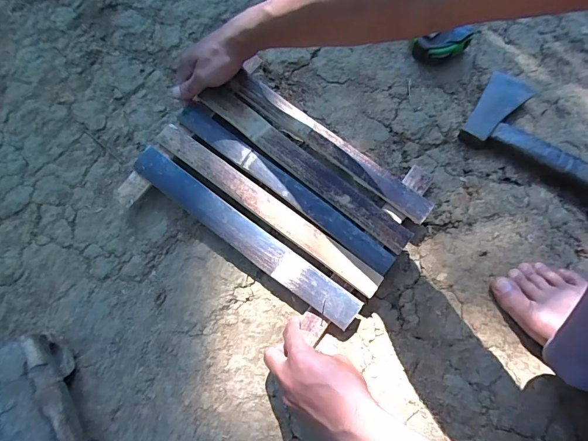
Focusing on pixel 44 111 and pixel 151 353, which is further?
pixel 44 111

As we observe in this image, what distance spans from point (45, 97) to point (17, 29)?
155 mm

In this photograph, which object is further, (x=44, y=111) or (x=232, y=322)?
(x=44, y=111)

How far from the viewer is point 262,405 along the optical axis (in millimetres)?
448

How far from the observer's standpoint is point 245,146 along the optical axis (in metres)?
0.504

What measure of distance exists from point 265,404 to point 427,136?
17.29 inches

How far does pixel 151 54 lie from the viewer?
59.1 centimetres

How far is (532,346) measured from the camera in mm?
464

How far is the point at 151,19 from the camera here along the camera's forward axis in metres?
0.607

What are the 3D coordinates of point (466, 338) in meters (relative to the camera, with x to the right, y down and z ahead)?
(0.221, 0.150, 0.472)

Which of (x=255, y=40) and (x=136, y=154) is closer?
(x=255, y=40)

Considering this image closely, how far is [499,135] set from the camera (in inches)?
21.10

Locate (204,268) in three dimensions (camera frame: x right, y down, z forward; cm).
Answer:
(-12.0, 6.5, 49.4)

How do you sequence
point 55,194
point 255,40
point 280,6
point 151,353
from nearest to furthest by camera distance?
point 280,6, point 255,40, point 151,353, point 55,194

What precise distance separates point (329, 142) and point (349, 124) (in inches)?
2.86

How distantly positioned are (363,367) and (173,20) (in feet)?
1.988

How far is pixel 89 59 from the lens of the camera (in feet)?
1.971

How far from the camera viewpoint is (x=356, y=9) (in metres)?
0.341

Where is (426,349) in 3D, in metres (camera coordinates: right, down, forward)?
(0.170, 0.166, 0.472)

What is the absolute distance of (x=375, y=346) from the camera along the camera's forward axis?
471 millimetres

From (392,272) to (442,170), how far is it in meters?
0.177

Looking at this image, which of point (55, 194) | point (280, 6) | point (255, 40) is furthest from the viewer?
point (55, 194)

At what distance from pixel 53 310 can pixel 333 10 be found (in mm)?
499
